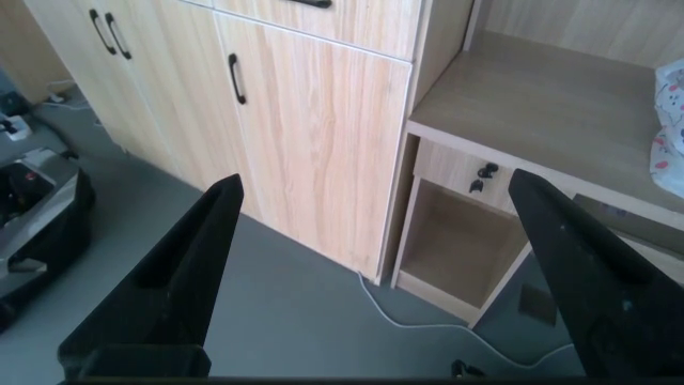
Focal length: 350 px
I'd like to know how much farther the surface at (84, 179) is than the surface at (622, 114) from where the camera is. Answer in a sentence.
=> The surface at (84, 179) sits 0.469 m further back.
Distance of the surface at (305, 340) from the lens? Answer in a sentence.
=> I'd say 0.996 m.
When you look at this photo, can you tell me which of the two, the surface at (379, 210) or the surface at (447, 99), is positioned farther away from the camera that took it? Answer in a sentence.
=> That's the surface at (379, 210).
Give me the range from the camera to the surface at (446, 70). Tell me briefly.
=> Approximately 0.722 m.
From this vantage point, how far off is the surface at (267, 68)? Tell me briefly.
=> Close to 0.695 m.
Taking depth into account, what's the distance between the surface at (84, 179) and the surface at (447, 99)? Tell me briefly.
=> Just about 1.116 m.
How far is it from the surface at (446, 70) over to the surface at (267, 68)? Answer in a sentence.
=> They're about 0.364 m apart.
